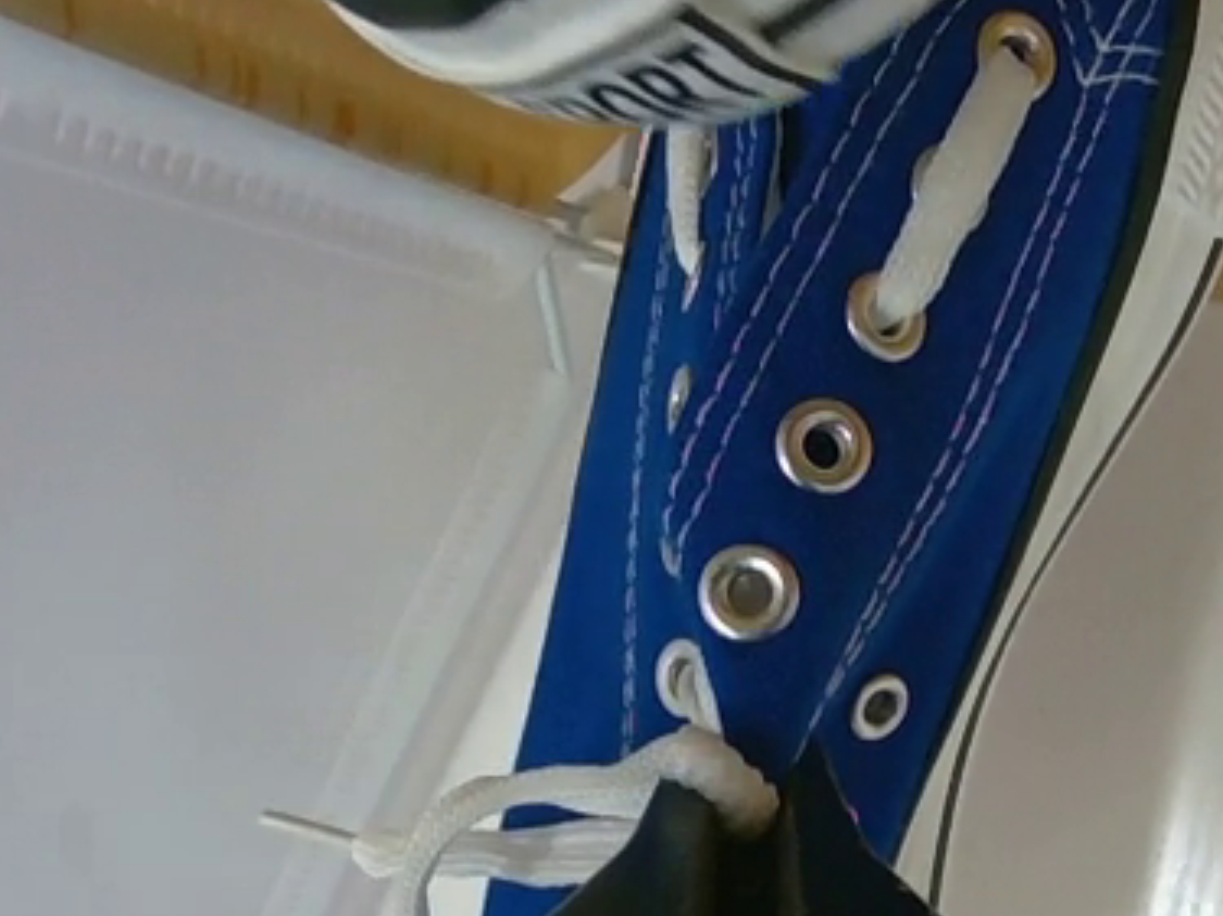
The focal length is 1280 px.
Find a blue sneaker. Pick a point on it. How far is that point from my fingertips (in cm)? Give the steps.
Where the fingertips would meet: at (747, 768), depth ≈ 14.9 cm
Blue sneaker: at (914, 291), depth ≈ 13.2 cm
Ahead = object depth - fingertip depth = 13.2 - 14.9 = -1.7 cm
Right of the fingertips ≈ 1.7 cm
Down from the fingertips ≈ -5.1 cm
Total distance = sqrt(ahead^2 + right^2 + down^2) = sqrt((-1.7)^2 + 1.7^2 + (-5.1)^2) = 5.6 cm
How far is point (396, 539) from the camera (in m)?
0.267
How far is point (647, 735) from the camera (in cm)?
13.6
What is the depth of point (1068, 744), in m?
0.242
